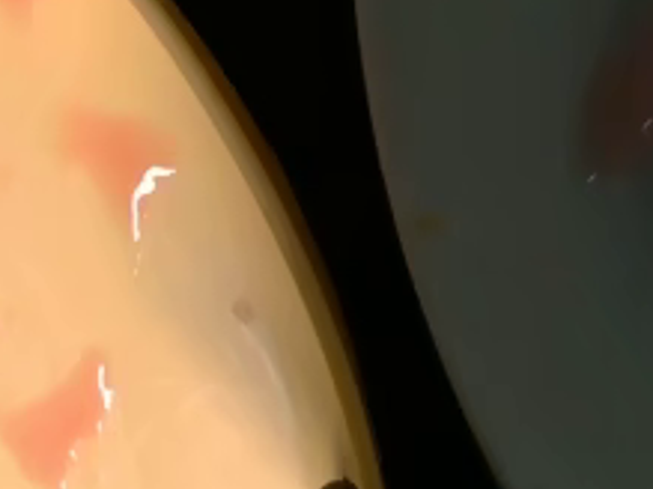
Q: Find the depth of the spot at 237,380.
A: 98 millimeters
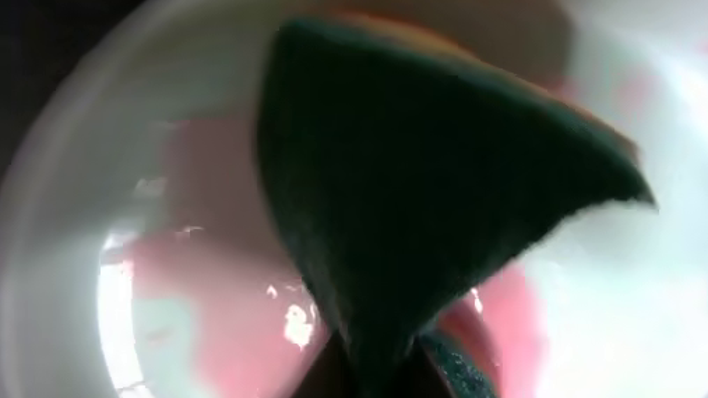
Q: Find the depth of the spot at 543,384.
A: 123 millimeters
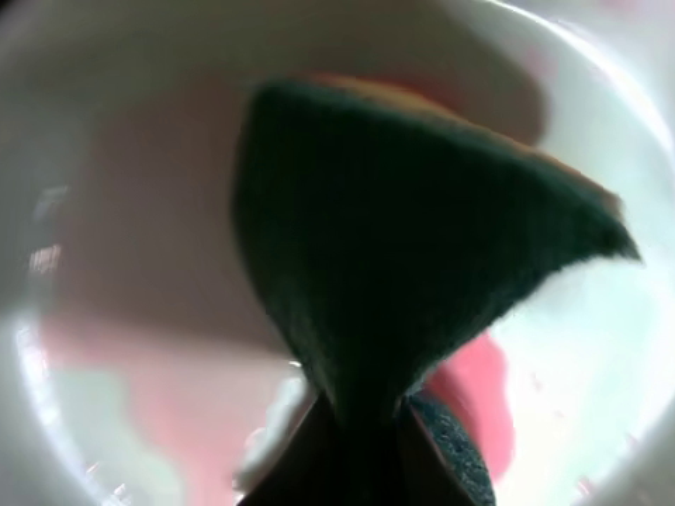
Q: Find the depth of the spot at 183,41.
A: 86 millimeters
